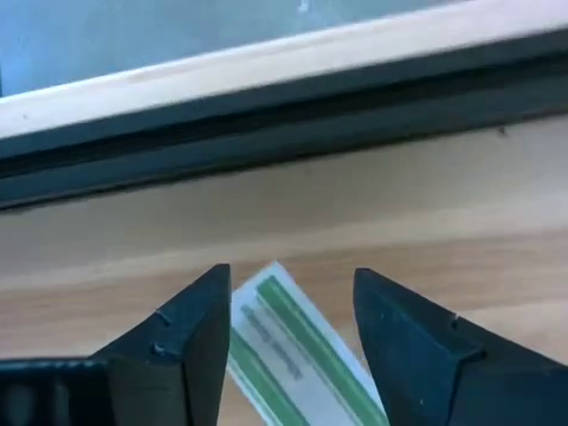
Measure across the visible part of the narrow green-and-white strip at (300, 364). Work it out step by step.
Actual size ~ 3.5 cm
Edge pixels: (251, 403), (338, 336)
Size in the image = sqrt((338 - 251)**2 + (403 - 336)**2) = 110 px
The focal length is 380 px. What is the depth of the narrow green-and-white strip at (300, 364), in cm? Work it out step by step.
Distance = focal length * actual size / size in the image = 380 * 3.5 / 110 = 12.1 cm
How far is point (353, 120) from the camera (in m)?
0.105
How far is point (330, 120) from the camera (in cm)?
10.6
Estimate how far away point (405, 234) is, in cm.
11.8
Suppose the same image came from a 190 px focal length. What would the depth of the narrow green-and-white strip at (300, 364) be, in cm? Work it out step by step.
Distance = focal length * actual size / size in the image = 190 * 3.5 / 110 = 6.0 cm
